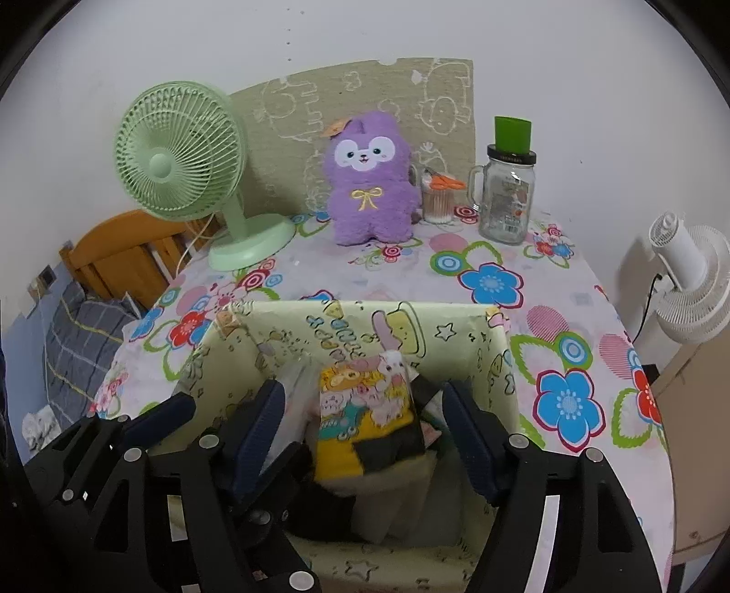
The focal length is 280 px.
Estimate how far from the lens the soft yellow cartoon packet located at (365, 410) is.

131 mm

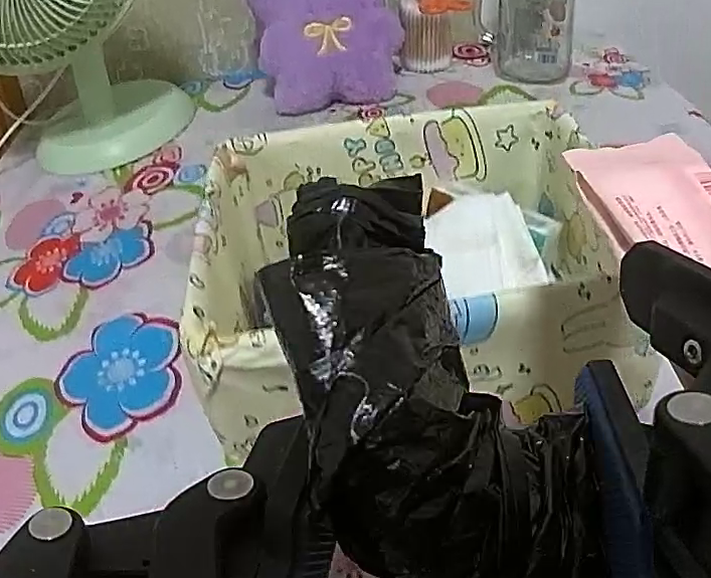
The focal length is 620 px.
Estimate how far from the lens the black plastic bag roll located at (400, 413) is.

77 mm

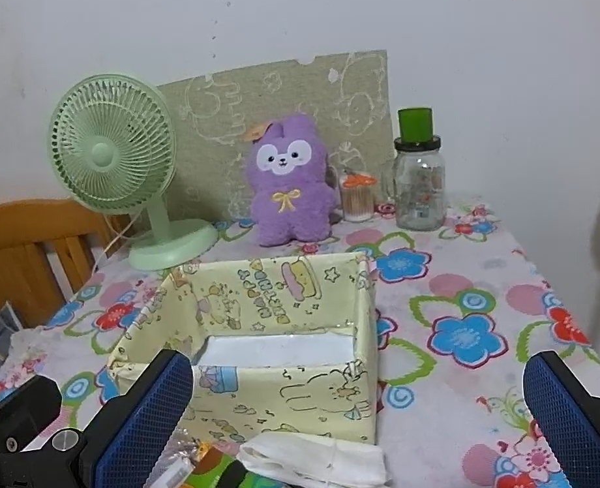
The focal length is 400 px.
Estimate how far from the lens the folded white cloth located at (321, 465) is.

209 mm

